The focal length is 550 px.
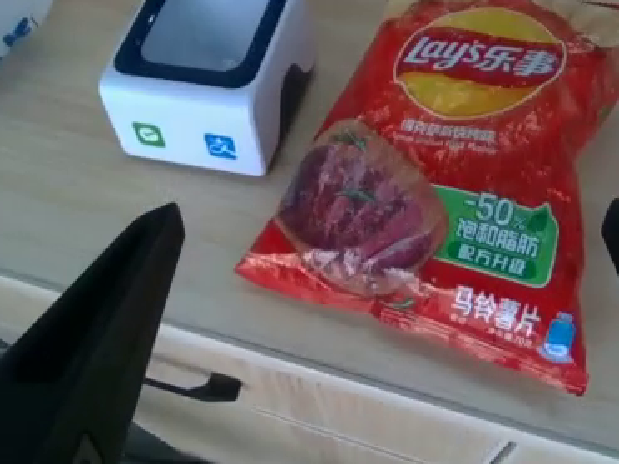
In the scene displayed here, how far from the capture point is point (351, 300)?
0.254 meters

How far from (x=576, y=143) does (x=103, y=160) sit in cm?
27.4

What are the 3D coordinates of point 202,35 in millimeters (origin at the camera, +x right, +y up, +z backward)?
(-62, 115, -328)

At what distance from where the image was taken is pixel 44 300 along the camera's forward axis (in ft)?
1.061

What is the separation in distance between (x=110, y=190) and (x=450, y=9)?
0.736 feet

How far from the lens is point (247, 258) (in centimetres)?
27.4

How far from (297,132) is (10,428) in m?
0.287

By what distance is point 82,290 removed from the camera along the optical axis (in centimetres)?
9.1

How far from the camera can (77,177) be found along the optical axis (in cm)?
34.7

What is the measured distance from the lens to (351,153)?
26.0cm

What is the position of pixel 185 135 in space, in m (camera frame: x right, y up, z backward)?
(-0.069, 0.054, -0.314)

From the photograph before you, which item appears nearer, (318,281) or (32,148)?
(318,281)

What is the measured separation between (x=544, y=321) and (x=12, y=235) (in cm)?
29.6

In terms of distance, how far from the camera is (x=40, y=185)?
1.137ft

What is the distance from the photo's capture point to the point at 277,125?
32.2cm

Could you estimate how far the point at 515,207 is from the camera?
0.233 metres

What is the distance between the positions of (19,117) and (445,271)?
0.304 meters

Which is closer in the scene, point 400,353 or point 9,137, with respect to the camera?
point 400,353

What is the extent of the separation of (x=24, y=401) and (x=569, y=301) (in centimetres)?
20.5

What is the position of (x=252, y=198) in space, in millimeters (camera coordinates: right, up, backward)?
(-32, 19, -322)

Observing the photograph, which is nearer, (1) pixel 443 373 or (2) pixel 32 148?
(1) pixel 443 373
